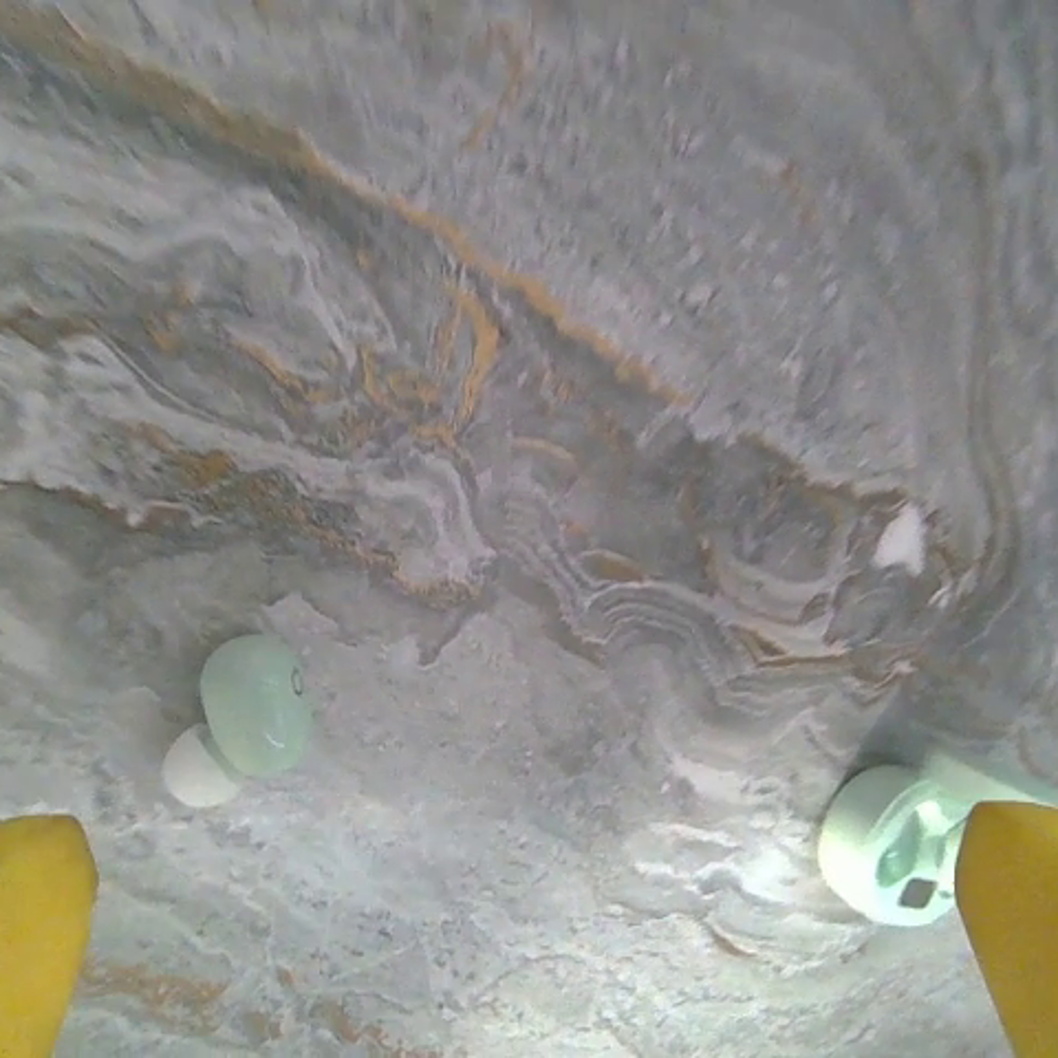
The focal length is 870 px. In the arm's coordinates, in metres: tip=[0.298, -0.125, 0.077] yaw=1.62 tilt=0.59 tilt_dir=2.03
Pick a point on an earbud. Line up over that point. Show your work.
Earbud: at (247, 710)
Where the gripper would land: (323, 670)
Gap right in the image ≈ -0.013 m
Gap up in the image ≈ -0.004 m
Image right, in the arm's axes = (cos(yaw), sin(yaw)) = (cos(1.62), sin(1.62)) = (-0.049, 0.999)
Image up, in the arm's axes = (-sin(yaw), cos(yaw)) = (-0.999, -0.049)
Move = gap right × image right + gap up × image up = -0.013 × (-0.049, 0.999) + (-0.004) × (-0.999, -0.049) = (0.005, -0.013) m
Target = tip + move = (0.298, -0.125) + (0.005, -0.013) = (0.303, -0.138) m
Length of the move = √(0.005² + (-0.013)²) = 0.014 m
Already lined up (within 0.02 m)? 0.014 < 0.02, so yes
